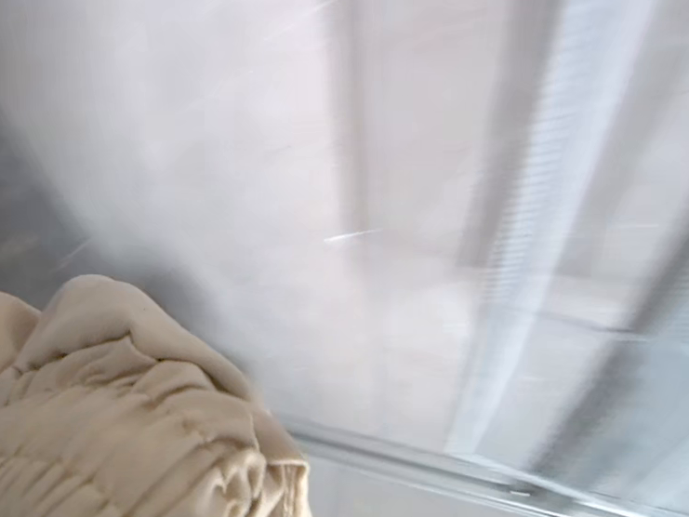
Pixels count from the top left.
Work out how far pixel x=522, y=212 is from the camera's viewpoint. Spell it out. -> Forty centimetres
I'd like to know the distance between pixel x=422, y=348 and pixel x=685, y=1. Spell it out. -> Thirty-four centimetres
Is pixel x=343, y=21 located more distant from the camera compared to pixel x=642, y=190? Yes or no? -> No
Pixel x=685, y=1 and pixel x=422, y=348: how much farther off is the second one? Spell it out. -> Twenty-nine centimetres
